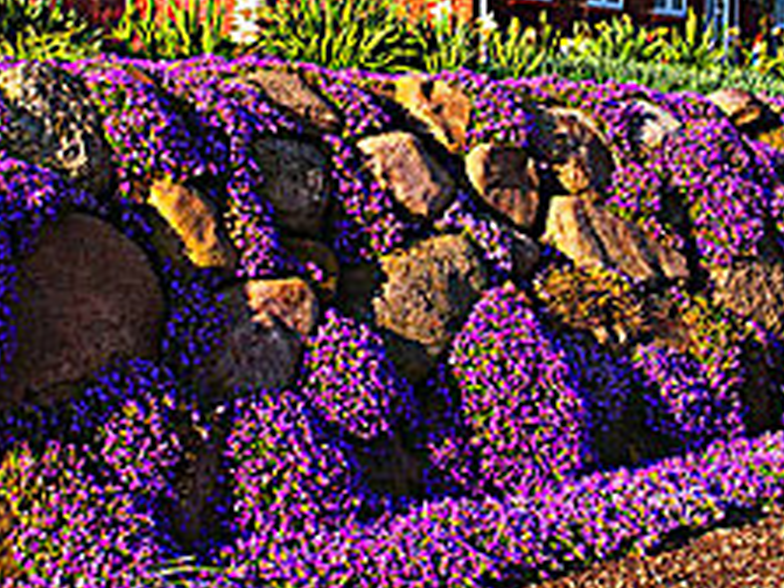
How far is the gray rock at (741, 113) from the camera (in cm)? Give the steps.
Edge pixels: (706, 96), (777, 120)
Real size: about 34.5 cm
Size in pixels = sqrt((777 - 706)^2 + (120 - 96)^2) = 75 px
Focal length: about 1460 px
Depth = focal length * real size / size in pixels = 1460 * 34.5 / 75 = 671.6 cm
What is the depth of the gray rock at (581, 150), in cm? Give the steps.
Edge pixels: (574, 109), (574, 193)
Real size: about 32.9 cm
Size in pixels = 193 - 109 = 84 px
Depth = focal length * real size / size in pixels = 1460 * 32.9 / 84 = 571.8 cm
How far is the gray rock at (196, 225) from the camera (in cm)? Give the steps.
Edge pixels: (164, 178), (225, 273)
Real size: about 33.7 cm
Size in pixels = sqrt((225 - 164)^2 + (273 - 178)^2) = 113 px
Depth = focal length * real size / size in pixels = 1460 * 33.7 / 113 = 435.4 cm
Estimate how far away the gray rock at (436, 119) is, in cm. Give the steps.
Edge pixels: (394, 79), (469, 145)
Real size: about 36.7 cm
Size in pixels = sqrt((469 - 394)^2 + (145 - 79)^2) = 100 px
Depth = focal length * real size / size in pixels = 1460 * 36.7 / 100 = 535.8 cm
